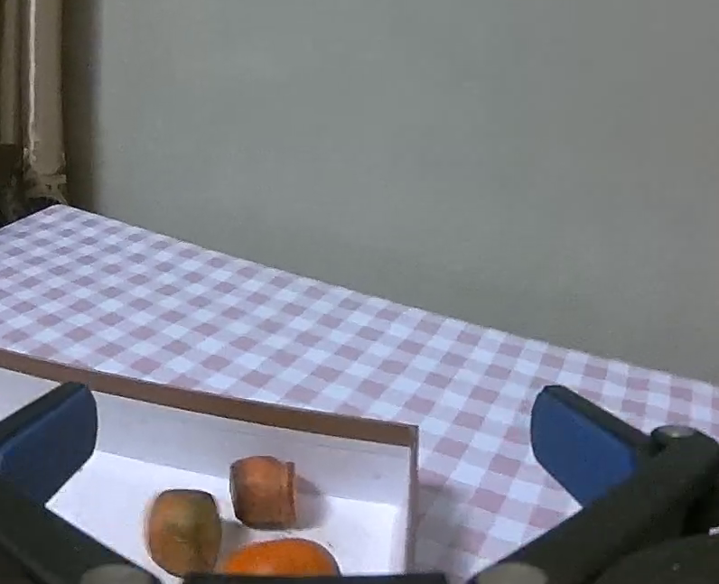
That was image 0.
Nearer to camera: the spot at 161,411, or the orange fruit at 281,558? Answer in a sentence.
I'd say the orange fruit at 281,558.
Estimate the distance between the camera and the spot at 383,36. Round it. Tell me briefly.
Maybe 48 cm.
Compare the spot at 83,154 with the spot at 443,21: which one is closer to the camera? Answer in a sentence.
The spot at 443,21 is closer.
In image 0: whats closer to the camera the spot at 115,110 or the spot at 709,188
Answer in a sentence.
That would be the spot at 709,188.
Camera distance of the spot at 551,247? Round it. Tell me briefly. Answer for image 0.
47 cm from the camera.
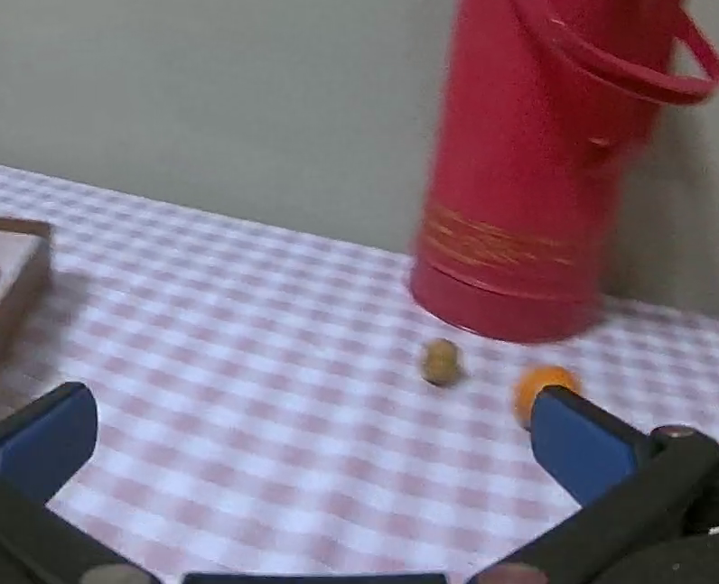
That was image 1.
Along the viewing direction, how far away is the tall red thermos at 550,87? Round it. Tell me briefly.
40 cm or so.
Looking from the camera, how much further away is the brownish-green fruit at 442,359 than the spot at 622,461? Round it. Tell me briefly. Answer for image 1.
29 cm more distance.
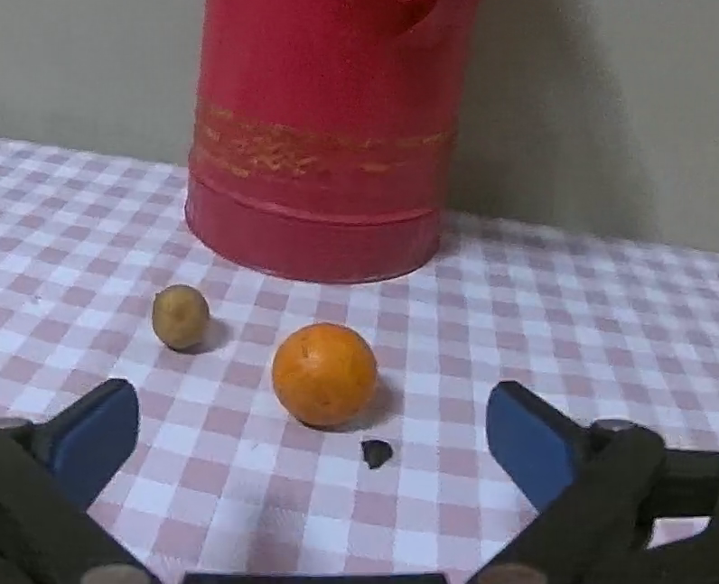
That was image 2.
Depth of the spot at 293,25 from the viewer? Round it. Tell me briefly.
29 cm.
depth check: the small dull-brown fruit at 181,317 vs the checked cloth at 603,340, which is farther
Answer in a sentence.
The checked cloth is further.
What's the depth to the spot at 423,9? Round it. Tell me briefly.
28 cm or so.
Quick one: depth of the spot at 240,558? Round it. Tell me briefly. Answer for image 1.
Estimated at 26 cm.
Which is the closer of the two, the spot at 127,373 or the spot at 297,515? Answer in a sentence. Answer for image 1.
The spot at 297,515 is closest.
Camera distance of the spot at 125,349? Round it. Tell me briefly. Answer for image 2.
Estimated at 27 cm.
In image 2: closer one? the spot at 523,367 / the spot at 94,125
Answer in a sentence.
That would be the spot at 523,367.
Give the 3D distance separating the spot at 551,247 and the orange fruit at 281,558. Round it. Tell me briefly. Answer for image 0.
About 33 cm, straight-line.
